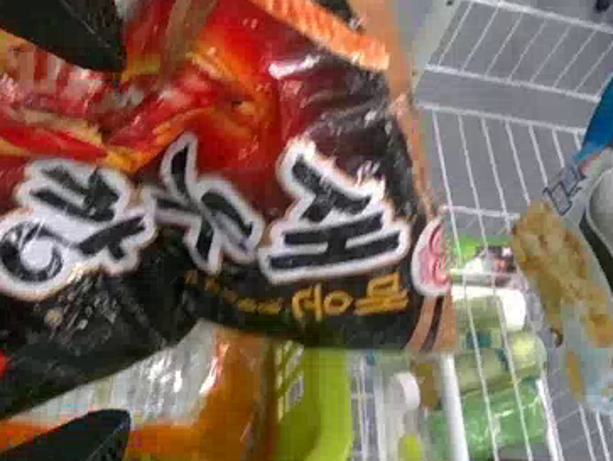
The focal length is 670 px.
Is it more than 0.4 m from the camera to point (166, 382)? No
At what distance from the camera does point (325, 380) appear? 0.246 m
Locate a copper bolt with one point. Can't see any copper bolt
